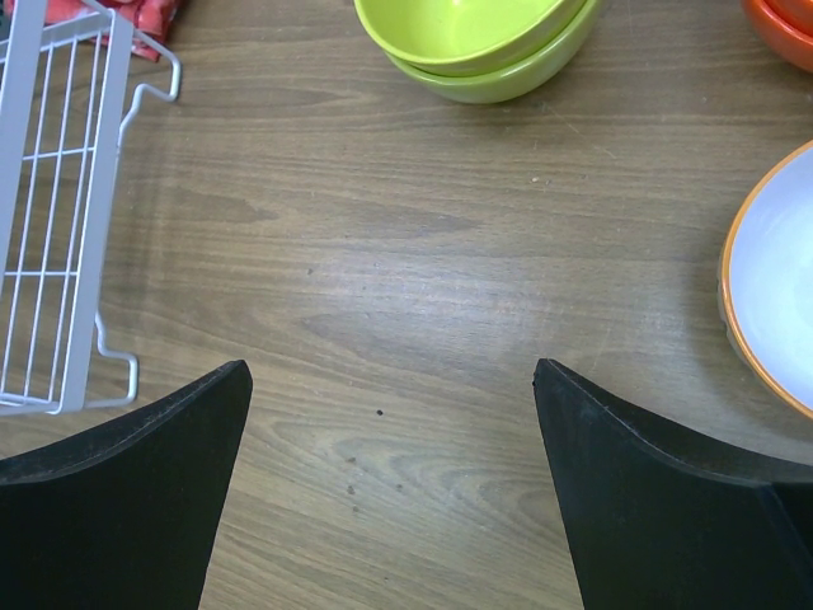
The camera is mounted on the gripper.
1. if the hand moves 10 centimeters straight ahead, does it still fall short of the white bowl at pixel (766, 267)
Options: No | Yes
No
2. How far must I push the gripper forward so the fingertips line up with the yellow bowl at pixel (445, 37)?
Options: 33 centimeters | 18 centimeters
18 centimeters
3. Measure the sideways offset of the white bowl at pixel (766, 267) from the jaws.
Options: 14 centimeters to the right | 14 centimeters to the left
14 centimeters to the right
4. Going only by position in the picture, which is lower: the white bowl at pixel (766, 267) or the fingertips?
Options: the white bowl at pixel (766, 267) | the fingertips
the fingertips
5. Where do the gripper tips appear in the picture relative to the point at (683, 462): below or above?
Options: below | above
above
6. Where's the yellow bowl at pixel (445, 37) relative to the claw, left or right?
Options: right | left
right
